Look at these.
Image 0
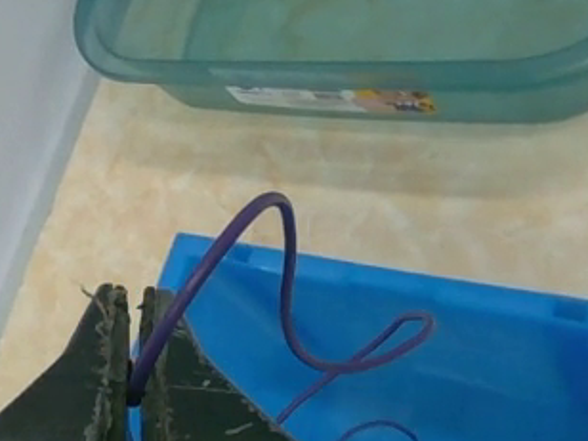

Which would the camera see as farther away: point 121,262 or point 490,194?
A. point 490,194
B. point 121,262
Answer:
B
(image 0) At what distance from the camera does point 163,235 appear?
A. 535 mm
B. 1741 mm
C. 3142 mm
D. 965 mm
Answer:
A
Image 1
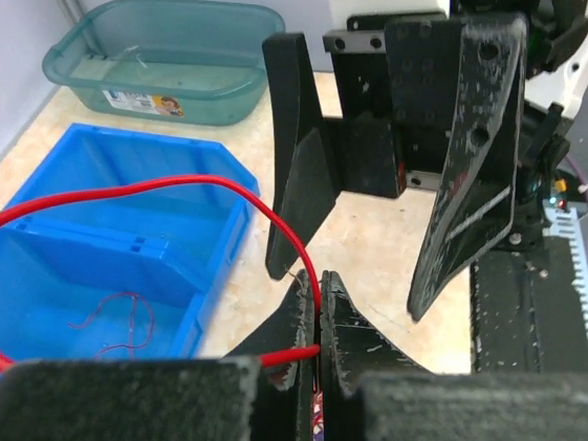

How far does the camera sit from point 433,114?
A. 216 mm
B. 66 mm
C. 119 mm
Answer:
A
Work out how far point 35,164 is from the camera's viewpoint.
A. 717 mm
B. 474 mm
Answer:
A
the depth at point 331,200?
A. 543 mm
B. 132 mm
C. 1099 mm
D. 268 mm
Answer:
D
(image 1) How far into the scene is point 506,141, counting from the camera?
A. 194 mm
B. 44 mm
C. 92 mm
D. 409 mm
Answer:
A
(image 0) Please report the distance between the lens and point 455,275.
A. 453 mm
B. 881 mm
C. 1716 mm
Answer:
A
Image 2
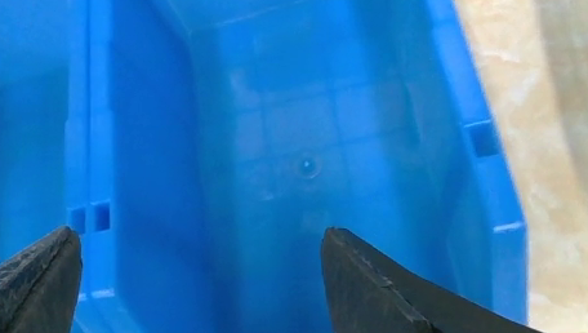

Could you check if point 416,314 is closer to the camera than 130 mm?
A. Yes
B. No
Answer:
A
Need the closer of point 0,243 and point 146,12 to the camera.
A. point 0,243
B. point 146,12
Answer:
B
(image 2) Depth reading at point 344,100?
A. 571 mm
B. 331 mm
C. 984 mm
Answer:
B
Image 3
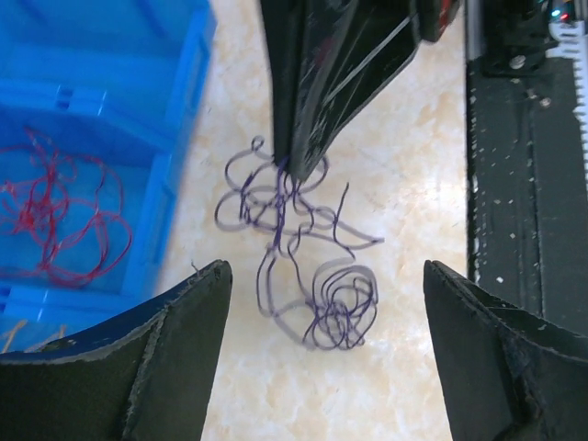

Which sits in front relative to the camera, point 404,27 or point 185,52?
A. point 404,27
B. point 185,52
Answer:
A
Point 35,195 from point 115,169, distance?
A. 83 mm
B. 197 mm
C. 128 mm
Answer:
A
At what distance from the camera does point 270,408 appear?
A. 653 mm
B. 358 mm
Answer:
B
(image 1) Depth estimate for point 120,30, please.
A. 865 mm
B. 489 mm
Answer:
A
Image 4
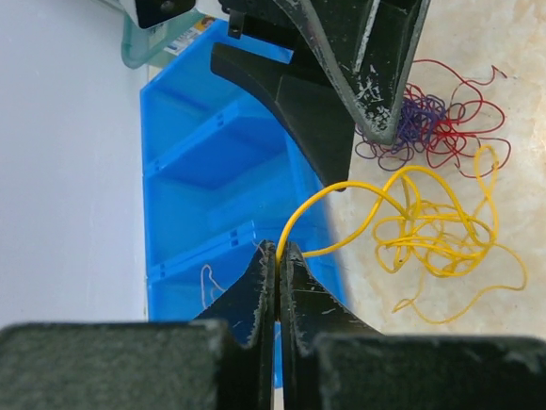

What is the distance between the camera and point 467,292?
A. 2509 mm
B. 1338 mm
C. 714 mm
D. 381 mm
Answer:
D
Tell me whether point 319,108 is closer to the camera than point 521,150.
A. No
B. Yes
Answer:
B
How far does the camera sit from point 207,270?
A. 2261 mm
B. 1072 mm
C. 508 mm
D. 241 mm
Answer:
C
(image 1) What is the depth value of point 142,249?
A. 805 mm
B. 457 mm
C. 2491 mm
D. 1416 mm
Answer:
B
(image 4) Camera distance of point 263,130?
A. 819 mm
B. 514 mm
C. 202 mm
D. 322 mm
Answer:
B
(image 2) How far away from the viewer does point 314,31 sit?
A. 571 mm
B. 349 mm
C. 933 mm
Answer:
B
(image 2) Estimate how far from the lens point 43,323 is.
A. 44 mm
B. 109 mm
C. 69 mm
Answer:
B
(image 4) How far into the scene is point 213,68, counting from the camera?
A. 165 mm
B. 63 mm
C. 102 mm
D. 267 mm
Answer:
D
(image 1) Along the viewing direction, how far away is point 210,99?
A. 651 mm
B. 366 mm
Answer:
A
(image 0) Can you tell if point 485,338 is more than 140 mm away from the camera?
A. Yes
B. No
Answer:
A
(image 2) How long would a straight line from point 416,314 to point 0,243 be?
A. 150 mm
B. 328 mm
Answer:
B
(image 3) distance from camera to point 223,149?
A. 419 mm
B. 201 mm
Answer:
A
